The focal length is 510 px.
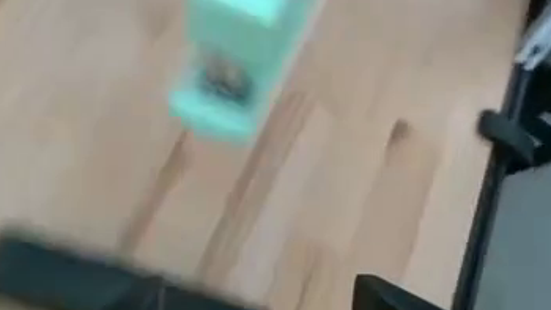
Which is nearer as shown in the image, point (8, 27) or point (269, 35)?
point (269, 35)

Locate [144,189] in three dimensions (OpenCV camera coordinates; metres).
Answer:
(-0.082, 0.021, 0.309)

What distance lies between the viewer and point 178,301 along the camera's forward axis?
24.3 cm

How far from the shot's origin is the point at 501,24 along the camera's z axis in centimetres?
53.2

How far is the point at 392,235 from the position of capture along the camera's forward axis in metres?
0.382

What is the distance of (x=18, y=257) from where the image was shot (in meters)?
0.229

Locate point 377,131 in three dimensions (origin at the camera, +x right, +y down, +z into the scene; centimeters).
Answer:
(7.7, -1.7, 41.2)

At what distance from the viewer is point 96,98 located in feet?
1.042

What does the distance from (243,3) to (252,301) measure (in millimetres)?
196

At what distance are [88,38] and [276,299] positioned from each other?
0.210 meters

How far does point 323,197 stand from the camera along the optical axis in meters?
0.367

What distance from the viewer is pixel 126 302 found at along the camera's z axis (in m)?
0.085

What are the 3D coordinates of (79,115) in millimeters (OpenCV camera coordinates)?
(-122, -25, 308)

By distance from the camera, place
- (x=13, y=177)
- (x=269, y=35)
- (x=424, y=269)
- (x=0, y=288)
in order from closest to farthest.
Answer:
1. (x=269, y=35)
2. (x=0, y=288)
3. (x=13, y=177)
4. (x=424, y=269)

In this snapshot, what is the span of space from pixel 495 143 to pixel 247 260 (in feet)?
0.854

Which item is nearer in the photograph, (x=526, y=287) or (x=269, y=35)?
(x=269, y=35)

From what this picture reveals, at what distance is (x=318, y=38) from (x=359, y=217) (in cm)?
14.6

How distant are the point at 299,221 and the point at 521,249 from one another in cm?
150.2

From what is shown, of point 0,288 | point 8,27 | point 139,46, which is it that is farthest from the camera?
point 139,46

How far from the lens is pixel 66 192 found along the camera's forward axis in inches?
11.31

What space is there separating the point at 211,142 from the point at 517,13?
37.1 cm

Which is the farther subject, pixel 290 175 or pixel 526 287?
pixel 526 287

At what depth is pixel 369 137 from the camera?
406 mm
